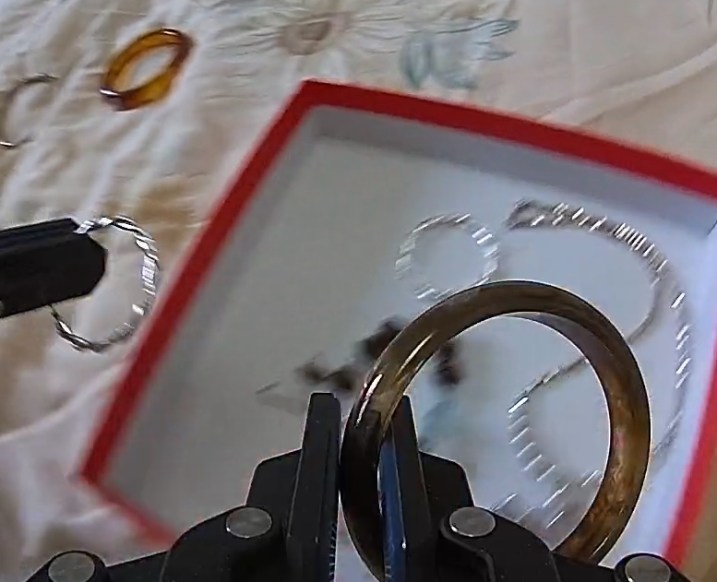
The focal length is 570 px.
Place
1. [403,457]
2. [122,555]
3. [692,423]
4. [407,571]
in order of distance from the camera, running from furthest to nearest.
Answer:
[122,555] → [692,423] → [403,457] → [407,571]

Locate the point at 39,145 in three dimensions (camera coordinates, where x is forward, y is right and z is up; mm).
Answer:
(361, -235, 105)

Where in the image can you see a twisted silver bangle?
[124, 282]

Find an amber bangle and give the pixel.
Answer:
[147,69]

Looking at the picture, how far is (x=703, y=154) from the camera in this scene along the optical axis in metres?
0.232

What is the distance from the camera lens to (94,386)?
0.252 m

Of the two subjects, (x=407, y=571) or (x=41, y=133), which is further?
(x=41, y=133)

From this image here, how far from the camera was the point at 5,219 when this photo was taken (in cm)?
33.1

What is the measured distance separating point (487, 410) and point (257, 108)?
0.214 metres

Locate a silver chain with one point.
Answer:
[657, 265]

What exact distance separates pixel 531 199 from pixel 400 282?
7.0cm

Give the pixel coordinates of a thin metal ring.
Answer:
(21, 112)

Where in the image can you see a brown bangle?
(529, 411)

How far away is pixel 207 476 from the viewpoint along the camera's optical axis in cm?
21.9

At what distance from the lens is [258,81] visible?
0.325 m

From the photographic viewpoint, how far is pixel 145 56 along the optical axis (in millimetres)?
384

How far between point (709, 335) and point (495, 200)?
0.110m

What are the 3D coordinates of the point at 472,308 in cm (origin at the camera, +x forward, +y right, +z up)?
(11.8, 2.4, -0.4)

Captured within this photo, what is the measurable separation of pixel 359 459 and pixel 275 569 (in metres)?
0.038

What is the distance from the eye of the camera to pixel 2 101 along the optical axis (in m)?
0.398

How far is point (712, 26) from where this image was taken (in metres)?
0.265

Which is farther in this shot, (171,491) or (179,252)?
(179,252)

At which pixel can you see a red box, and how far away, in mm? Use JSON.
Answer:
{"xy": [197, 302], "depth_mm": 232}
